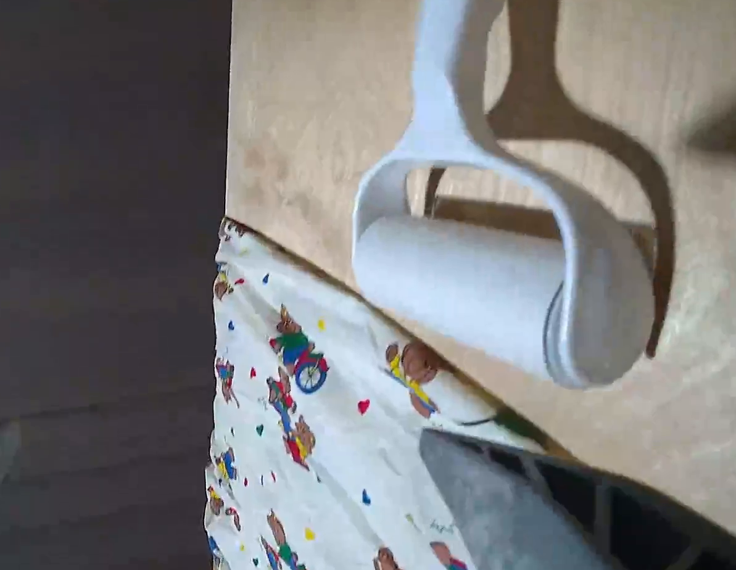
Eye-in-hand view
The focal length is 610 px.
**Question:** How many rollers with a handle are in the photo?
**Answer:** There is one roller with a handle.

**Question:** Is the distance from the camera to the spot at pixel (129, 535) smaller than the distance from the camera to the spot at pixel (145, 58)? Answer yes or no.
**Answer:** no

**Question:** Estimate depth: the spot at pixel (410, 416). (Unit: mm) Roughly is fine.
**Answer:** 310 mm

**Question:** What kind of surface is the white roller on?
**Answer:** The white roller is on a light wooden surface.

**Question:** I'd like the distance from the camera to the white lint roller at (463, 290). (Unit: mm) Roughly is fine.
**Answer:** 207 mm

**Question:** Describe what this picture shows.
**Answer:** A white handled roller rests on a light wooden surface beside white fabric printed with cartoon bears and small hearts, with a dark gripper finger at the lower right.

